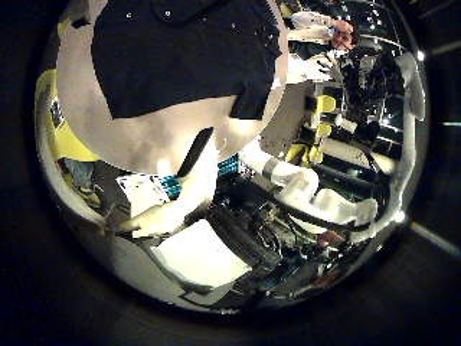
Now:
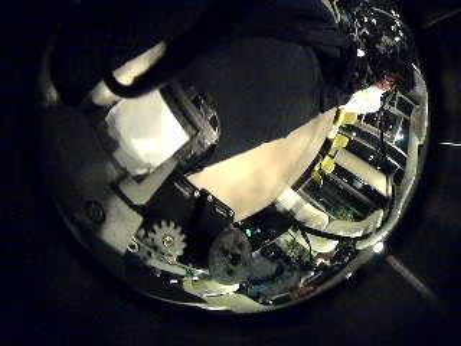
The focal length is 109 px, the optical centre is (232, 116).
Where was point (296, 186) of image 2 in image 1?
hidden
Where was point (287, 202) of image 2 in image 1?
[257, 163]
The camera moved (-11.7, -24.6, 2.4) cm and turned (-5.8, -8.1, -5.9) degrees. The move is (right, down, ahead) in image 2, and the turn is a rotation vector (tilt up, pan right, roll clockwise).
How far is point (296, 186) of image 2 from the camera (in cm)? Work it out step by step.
In image 1: hidden, so can't triangulate
Estimated depth ~ 300.1 cm
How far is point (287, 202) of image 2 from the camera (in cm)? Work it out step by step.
In image 1: (257, 163)
Lens distortion: too large to triangulate
Estimated depth ~ 39.2 cm
